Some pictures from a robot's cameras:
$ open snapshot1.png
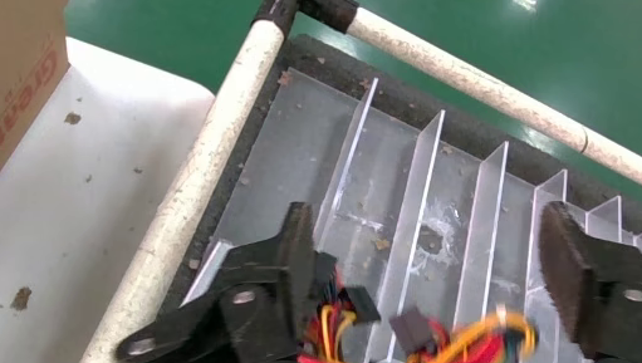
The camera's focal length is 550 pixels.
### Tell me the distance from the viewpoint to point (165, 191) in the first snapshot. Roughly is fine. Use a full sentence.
Seen from the camera, point (165, 191) in the first snapshot lies at a depth of 22 in.

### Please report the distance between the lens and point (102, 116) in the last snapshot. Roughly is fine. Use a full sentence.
In camera coordinates, point (102, 116) in the last snapshot has a depth of 23 in.

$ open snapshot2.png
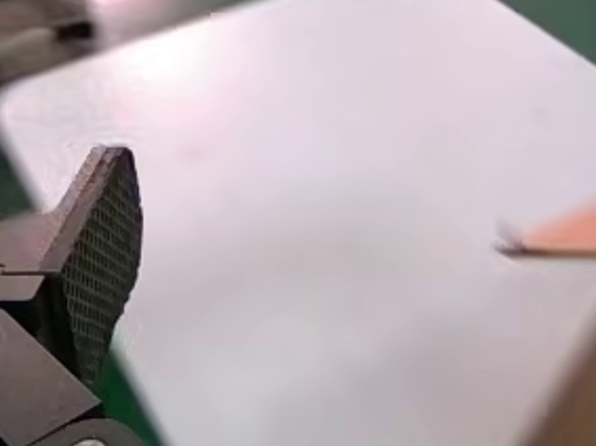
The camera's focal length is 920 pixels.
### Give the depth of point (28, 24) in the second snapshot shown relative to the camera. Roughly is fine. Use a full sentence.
In camera coordinates, point (28, 24) in the second snapshot shown has a depth of 63 in.

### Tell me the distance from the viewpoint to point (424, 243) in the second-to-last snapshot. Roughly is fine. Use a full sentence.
Relative to the camera, point (424, 243) in the second-to-last snapshot sits at a depth of 20 in.

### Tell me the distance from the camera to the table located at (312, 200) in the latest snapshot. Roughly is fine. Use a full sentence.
Seen from the camera, the table located at (312, 200) in the latest snapshot lies at a depth of 34 in.

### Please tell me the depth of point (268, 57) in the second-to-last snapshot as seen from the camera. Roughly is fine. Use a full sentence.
Point (268, 57) in the second-to-last snapshot lies at roughly 18 in from the camera.

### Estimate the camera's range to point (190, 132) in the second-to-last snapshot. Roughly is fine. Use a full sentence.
The camera depth at point (190, 132) in the second-to-last snapshot is 24 in.

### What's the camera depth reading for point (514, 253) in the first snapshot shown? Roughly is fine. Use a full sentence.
The picture puts point (514, 253) in the first snapshot shown at a depth of 21 in.

